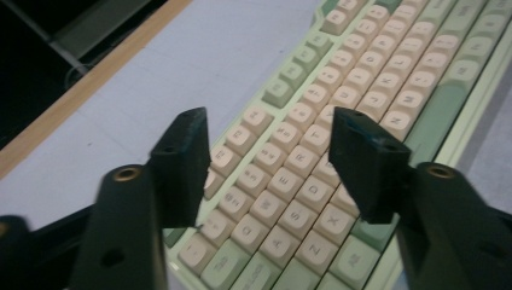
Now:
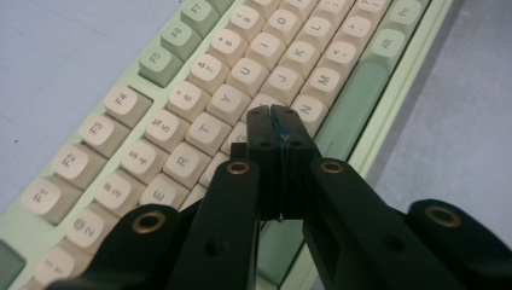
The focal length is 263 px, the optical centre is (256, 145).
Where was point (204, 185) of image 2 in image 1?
[317, 175]
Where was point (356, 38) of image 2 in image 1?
[434, 68]
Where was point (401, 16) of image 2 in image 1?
[474, 50]
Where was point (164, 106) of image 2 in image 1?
[284, 120]
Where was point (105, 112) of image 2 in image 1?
[241, 124]
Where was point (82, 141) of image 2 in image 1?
[225, 143]
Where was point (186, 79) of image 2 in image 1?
[299, 101]
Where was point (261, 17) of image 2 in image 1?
[353, 57]
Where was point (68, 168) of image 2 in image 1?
[219, 160]
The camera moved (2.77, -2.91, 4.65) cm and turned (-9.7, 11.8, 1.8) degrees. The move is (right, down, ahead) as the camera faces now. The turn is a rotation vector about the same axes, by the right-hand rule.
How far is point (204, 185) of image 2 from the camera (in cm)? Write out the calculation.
In image 1: (317, 175)
Lens distortion: small
Without the rotation = (317, 175) rotated by (9.7, -11.8, -1.8) degrees = (262, 129)
Shift in x = 262 - 204 = 58 px
Pixels from centre = 262 - 256 = 6 px
Depth = (focal length * move right - pixels from centre * move ahead) / shift = (263 * 2.77 - 6 * 4.65) / 58 = (728.51 - 27.9) / 58 = 700.61 / 58 = 12.1 cm
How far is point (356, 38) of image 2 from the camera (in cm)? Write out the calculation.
In image 1: (434, 68)
Lens distortion: small
Without the rotation = (434, 68) rotated by (9.7, -11.8, -1.8) degrees = (369, 24)
Shift in y = 24 - 38 = -14 px
Pixels from centre = 24 - 145 = -121 px
Depth = (focal length * move down - pixels from centre * move ahead) / shift = (263 * (-2.91) - (-121) * 4.65) / (-14) = (-765.33 - (-562.65)) / (-14) = -202.68 / (-14) = 14.5 cm
